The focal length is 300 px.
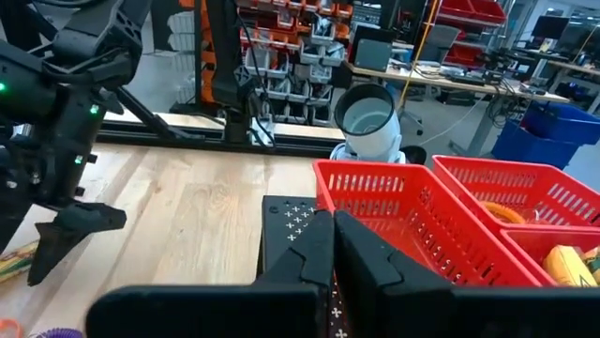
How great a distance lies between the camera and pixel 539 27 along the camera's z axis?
4.205 metres

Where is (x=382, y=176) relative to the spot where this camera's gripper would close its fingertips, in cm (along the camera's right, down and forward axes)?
(6.6, -1.2, 17.6)

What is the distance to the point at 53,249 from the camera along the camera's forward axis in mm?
314

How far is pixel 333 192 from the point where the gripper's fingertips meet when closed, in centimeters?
17.1

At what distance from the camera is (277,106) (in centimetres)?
236.1

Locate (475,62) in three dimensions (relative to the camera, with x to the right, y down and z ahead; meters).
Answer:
(2.036, -1.255, 3.508)

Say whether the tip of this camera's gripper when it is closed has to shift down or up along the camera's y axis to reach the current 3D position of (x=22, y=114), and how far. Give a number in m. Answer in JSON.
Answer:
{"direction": "up", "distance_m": 0.070}

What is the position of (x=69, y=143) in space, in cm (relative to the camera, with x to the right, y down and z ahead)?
(-23.8, -2.8, 31.1)

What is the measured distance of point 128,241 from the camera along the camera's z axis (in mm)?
406

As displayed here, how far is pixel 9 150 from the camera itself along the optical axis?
0.893 ft

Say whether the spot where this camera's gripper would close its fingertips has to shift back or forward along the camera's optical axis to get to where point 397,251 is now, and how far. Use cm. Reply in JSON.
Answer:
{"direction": "back", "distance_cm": 3.6}

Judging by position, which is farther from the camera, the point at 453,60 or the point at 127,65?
the point at 453,60

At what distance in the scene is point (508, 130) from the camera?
3.143m

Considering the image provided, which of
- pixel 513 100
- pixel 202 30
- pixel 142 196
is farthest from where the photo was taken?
pixel 513 100

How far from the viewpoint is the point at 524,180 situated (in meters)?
0.339

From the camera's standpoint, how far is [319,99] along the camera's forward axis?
234.1 centimetres

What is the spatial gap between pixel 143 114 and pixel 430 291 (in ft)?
2.179

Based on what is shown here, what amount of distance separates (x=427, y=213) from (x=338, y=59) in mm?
2066

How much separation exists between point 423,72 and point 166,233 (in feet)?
8.005

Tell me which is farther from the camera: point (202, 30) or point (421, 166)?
point (202, 30)

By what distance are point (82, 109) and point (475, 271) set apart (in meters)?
0.391

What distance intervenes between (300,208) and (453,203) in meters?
0.135

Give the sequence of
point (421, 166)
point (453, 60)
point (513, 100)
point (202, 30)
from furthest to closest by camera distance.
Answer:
1. point (453, 60)
2. point (513, 100)
3. point (202, 30)
4. point (421, 166)

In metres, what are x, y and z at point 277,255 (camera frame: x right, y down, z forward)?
(-0.018, 0.068, 0.243)

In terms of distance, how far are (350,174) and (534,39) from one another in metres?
5.517

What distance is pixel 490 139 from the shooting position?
3.433 meters

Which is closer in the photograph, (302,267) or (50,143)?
(302,267)
